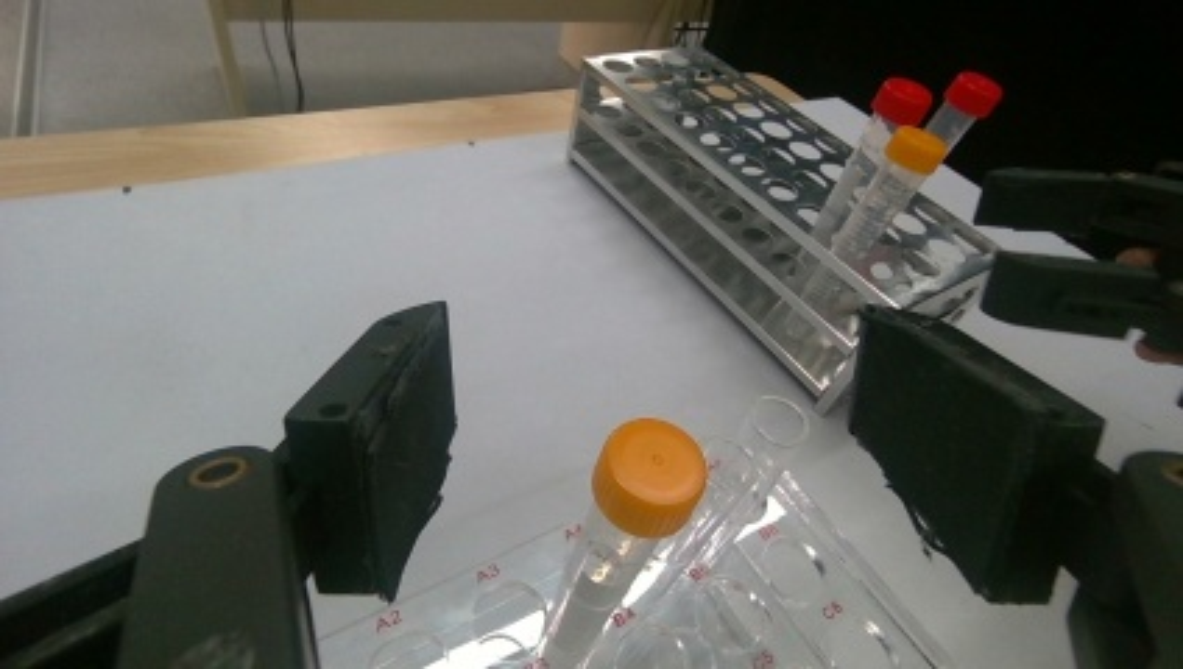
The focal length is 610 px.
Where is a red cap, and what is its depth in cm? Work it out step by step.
Location: (902, 104)
Opposite edges: (879, 89), (924, 111)
Size in pixels = √((924 - 879)² + (111 - 89)²) = 50 px
Actual size ≈ 2.0 cm
Depth = focal length · actual size / size in pixels = 610 · 2.0 / 50 = 24.4 cm
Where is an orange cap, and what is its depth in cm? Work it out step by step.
Location: (651, 466)
Opposite edges: (624, 527), (674, 427)
Size in pixels = √((674 - 624)² + (527 - 427)²) = 112 px
Actual size ≈ 2.2 cm
Depth = focal length · actual size / size in pixels = 610 · 2.2 / 112 = 12.0 cm
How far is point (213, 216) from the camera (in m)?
0.320
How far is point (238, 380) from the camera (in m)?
0.252
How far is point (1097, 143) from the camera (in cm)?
91.8
